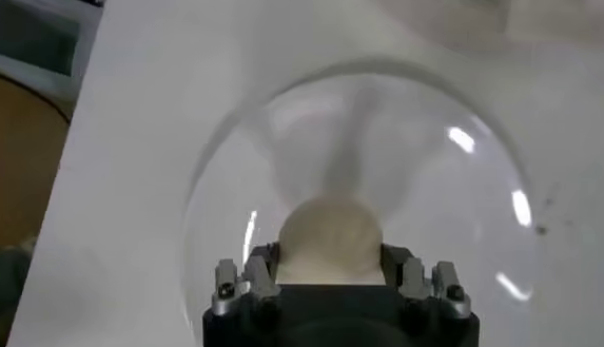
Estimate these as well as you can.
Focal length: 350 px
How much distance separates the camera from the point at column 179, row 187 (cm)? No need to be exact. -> Close to 30 centimeters.
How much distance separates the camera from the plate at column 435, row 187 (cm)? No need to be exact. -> Close to 31 centimeters.
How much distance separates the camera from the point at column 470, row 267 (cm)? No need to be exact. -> Close to 32 centimeters.
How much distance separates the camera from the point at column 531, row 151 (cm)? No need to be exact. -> Close to 33 centimeters.
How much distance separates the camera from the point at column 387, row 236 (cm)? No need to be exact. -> Close to 32 centimeters.
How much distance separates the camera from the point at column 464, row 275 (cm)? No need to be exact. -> Close to 32 centimeters.
